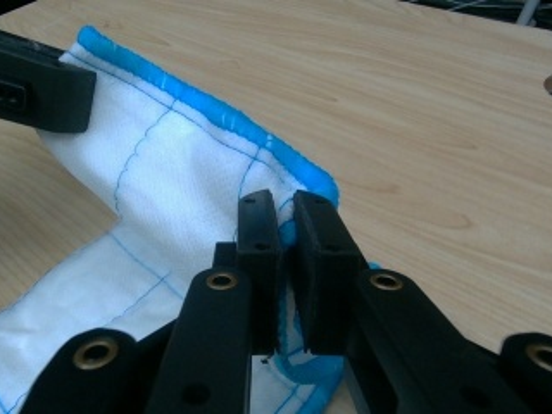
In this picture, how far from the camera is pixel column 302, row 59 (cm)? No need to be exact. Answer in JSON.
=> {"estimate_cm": 33}
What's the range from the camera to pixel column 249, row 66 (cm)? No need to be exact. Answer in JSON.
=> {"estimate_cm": 32}
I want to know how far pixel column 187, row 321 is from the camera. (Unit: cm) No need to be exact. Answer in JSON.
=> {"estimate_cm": 6}
